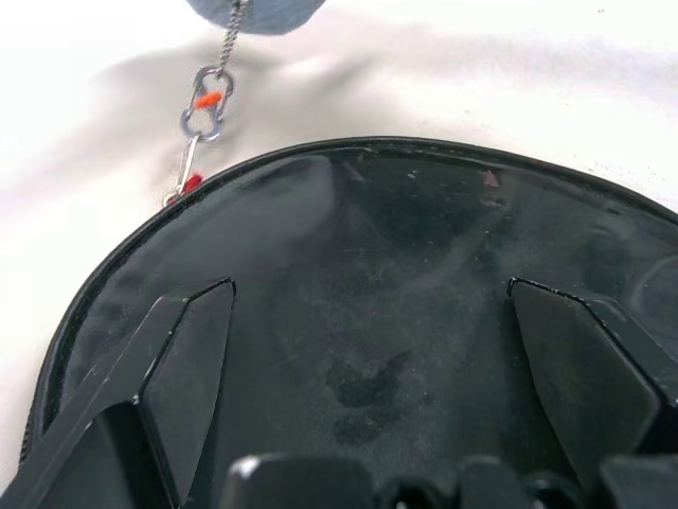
How far from the camera would you say the point at (461, 292) is? Give it in cm. Number only.
11.2
The point at (242, 348) nearer to the lens than the point at (605, 188)? Return a boolean.
true
Distance of the point at (242, 348) relative to the point at (588, 320)? Give it in cm. Number only.
7.6
Camera-wise, the point at (300, 261) or the point at (588, 320), which is closer?
point at (588, 320)
Is the point at (17, 404) or the point at (196, 378) the nearer one?
point at (196, 378)
